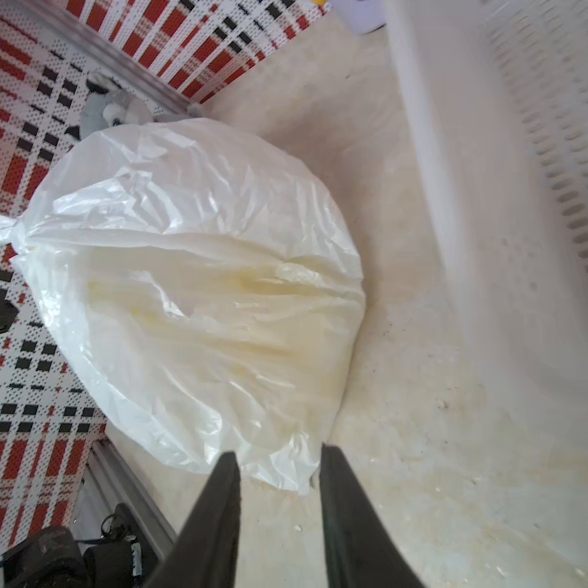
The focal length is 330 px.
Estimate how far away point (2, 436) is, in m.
0.614
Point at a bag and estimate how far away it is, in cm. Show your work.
Pixel: (216, 382)
Endpoints: (86, 388), (342, 217)
Apparent size = sqrt((342 - 86)^2 + (388 - 217)^2) = 308 px
Actual size ≈ 21.3 cm
Depth = focal length * actual size / apparent size = 330 * 21.3 / 308 = 22.8 cm
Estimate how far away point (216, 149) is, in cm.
23.0
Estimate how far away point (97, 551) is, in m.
0.426
